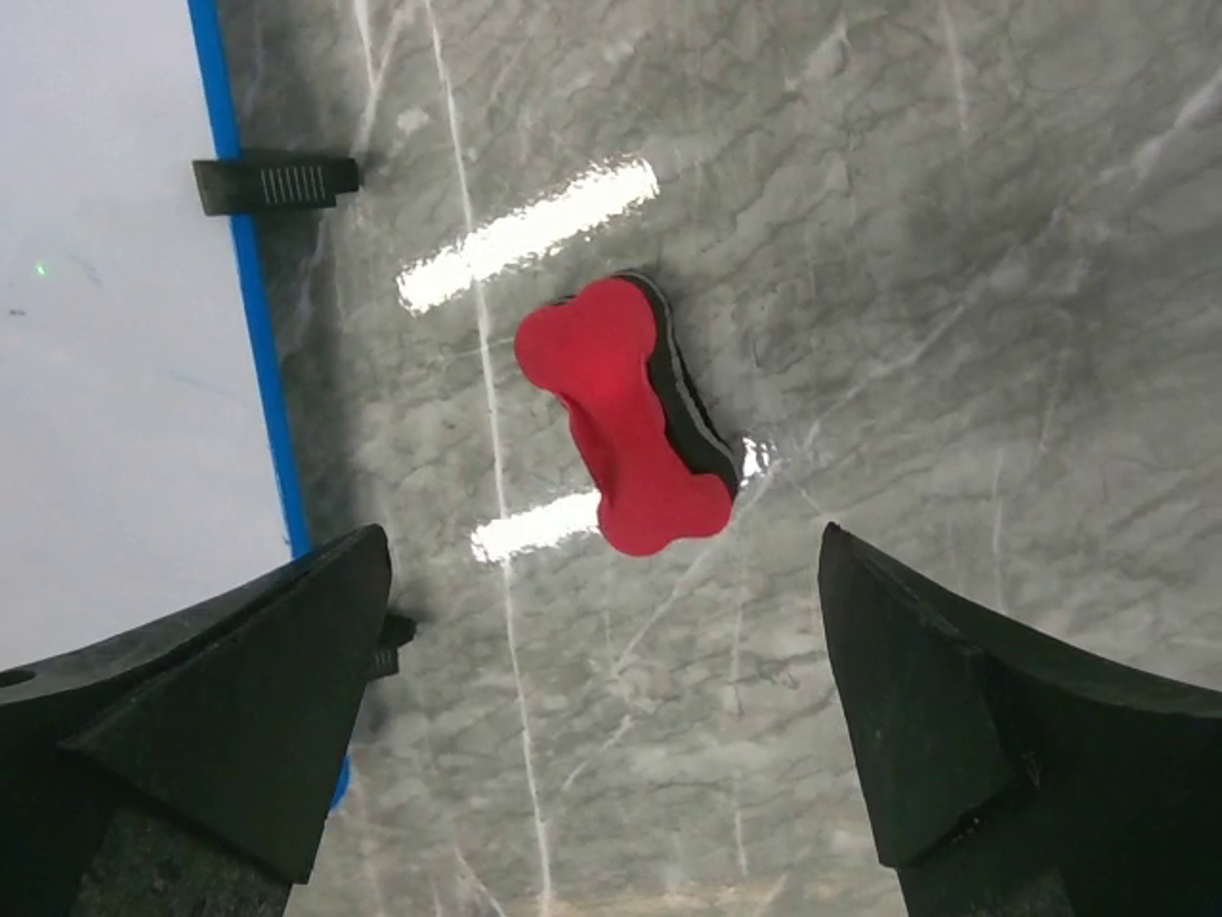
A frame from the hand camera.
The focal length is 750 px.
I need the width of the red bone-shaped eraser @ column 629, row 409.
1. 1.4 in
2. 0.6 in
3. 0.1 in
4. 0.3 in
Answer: 1.
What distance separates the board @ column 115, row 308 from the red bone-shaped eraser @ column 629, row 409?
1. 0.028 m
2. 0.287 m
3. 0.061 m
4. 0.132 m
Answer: 4.
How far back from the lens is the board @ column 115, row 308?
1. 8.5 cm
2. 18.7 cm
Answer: 2.
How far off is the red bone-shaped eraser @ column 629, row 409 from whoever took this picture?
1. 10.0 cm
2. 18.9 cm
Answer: 2.
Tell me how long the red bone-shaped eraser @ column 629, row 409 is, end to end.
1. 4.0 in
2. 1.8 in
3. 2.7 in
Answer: 3.
